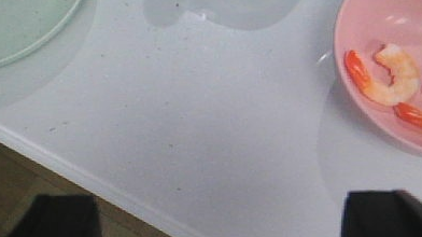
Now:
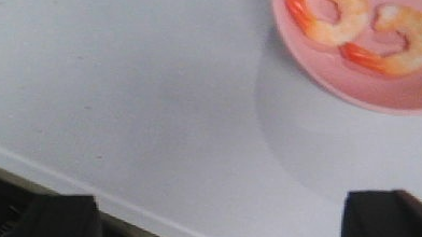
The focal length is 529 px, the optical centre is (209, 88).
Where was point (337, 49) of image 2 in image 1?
[391, 108]
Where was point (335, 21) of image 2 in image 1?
[389, 84]
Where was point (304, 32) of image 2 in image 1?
[361, 91]
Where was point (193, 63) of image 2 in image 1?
[261, 113]
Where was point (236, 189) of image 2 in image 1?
[298, 228]
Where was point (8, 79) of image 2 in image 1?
[103, 118]
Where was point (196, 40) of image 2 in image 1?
[265, 94]
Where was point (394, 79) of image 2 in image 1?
out of view
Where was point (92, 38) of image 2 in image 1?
[175, 88]
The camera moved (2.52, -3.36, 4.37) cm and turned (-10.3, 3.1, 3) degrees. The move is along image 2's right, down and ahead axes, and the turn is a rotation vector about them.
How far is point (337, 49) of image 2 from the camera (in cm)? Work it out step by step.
Match in image 1: (391, 108)
Lens distortion: small
Without the rotation = (391, 108) rotated by (10.3, -3.1, -3) degrees = (360, 4)
Disparity in y = 4 - 49 = -45 px
Pixels from centre = 4 - 88 = -84 px
Depth = (focal length * move down - pixels from centre * move ahead) / disparity = (529 * (-3.36) - (-84) * 4.37) / (-45) = (-1777.44 - (-367.08)) / (-45) = -1410.36 / (-45) = 31.3 cm
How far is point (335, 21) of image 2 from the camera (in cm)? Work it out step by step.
Match in image 1: (389, 84)
Lens distortion: small
Without the rotation = (389, 84) rotated by (10.3, -3.1, -3) degrees = (358, -20)
Disparity in y = -20 - 21 = -41 px
Pixels from centre = -20 - 88 = -108 px
Depth = (focal length * move down - pixels from centre * move ahead) / disparity = (529 * (-3.36) - (-108) * 4.37) / (-41) = (-1777.44 - (-471.96)) / (-41) = -1305.48 / (-41) = 31.8 cm
